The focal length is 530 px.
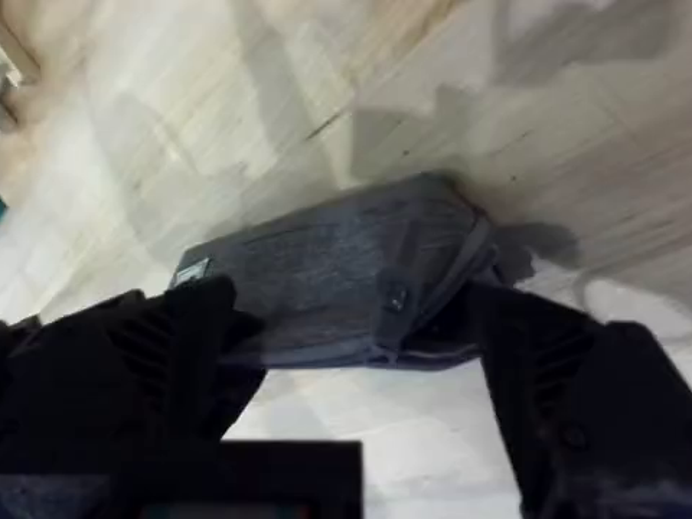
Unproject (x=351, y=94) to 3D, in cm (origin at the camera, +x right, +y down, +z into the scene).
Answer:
(0.2, -8.3, 26.3)

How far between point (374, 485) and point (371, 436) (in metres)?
0.05

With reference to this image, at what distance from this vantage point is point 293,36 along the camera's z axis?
26.4 centimetres

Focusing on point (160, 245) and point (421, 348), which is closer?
point (421, 348)

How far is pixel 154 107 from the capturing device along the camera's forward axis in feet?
1.10

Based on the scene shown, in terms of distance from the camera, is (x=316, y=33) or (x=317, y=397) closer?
(x=316, y=33)

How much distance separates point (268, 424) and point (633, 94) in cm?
36.3

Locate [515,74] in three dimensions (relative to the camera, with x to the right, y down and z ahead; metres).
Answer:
(0.071, -0.078, 0.221)

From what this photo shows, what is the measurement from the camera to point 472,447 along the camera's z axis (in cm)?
33.9

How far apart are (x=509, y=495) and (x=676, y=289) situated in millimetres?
184

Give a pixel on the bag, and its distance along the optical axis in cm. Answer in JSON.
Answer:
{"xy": [340, 274], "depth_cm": 23.9}

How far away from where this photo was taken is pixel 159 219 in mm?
388

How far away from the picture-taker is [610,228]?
0.23 meters

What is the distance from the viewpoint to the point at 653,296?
0.24 metres

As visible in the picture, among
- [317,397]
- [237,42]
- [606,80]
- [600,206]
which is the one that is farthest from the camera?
[317,397]

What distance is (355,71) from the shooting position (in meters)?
0.26

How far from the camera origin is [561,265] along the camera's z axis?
250 millimetres

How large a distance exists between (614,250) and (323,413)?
24.6 centimetres
